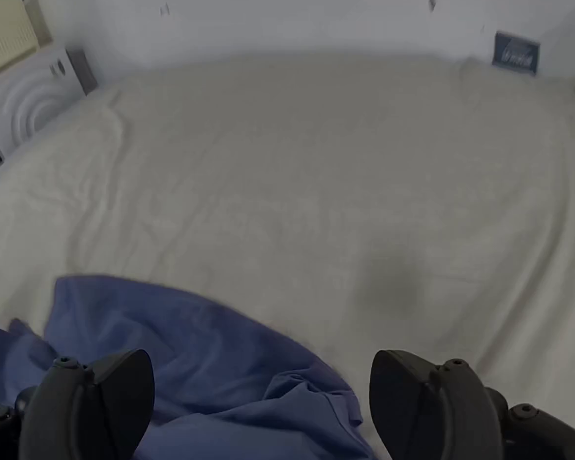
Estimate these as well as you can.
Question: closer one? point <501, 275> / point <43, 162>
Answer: Point <501, 275>.

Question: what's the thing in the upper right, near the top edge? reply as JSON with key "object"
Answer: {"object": "small dark rectangular tag or label with pale markings"}

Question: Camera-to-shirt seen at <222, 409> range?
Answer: 0.17 metres.

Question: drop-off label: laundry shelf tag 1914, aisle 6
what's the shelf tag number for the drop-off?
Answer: The shelf tag number is 1914.

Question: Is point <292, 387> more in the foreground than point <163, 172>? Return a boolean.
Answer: True

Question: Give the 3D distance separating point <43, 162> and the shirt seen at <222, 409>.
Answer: 0.75 metres.

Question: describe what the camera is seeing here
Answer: A crumpled blue piece of fabric lies on a wide pale sheet, with dark gripper fingers at the bottom edge and a pale wall behind.

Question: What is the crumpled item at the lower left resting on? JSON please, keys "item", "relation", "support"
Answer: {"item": "blue fabric", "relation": "on", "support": "pale sheet"}

